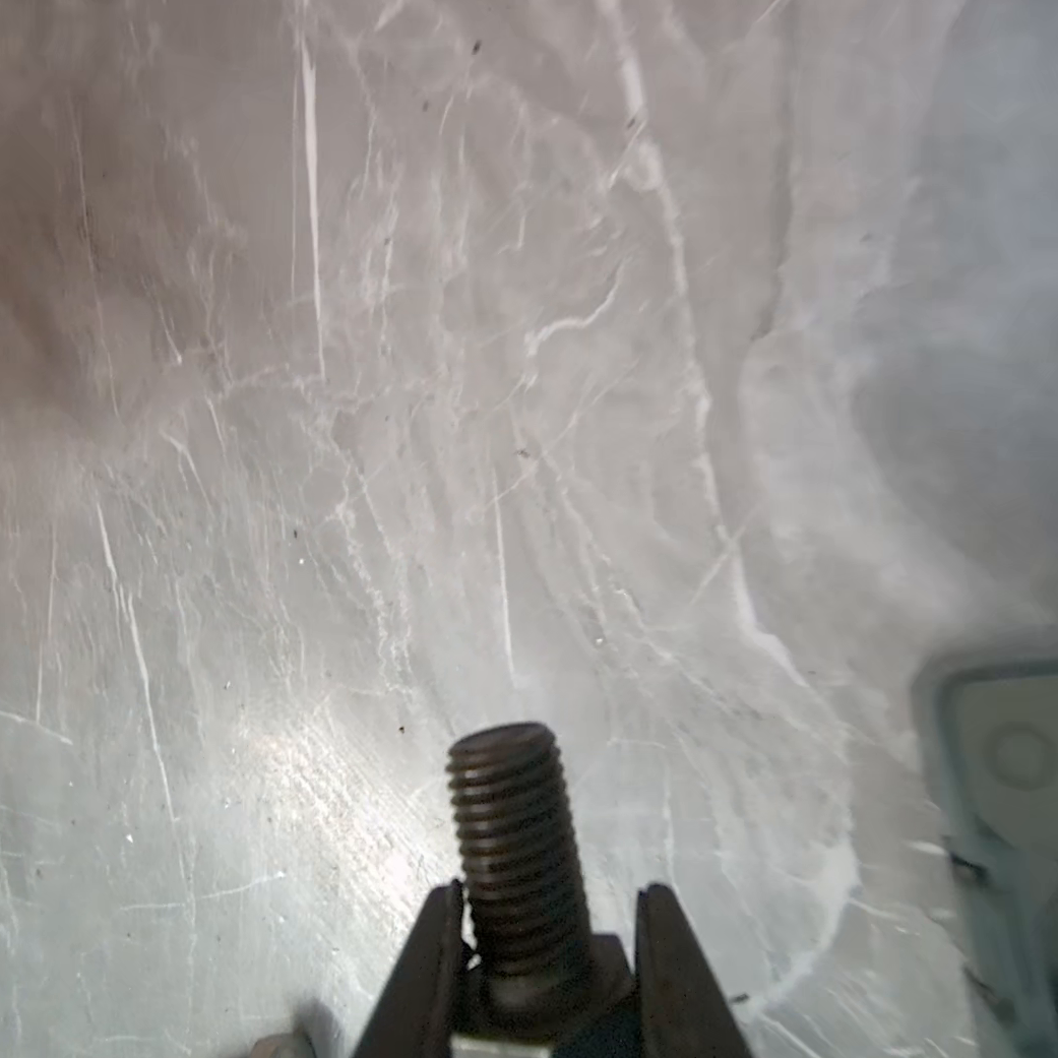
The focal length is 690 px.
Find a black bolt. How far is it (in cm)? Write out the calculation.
Pixel: (503, 767)
Edge pixels: (466, 884), (579, 865)
Size in the image = √((579 - 466)² + (884 - 865)²) = 115 px
Actual size ≈ 1.4 cm
Depth = focal length · actual size / size in the image = 690 · 1.4 / 115 = 8.4 cm
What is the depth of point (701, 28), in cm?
22.8
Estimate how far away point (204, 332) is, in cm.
27.7
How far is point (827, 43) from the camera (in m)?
0.215
